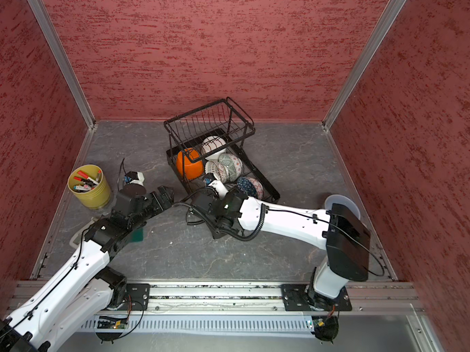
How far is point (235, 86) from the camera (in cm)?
110.5
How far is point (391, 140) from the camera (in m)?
0.868
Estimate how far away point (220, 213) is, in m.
0.573
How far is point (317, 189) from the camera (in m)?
1.003
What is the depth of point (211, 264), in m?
0.818
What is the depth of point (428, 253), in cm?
72.8
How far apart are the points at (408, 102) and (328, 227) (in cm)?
63.4
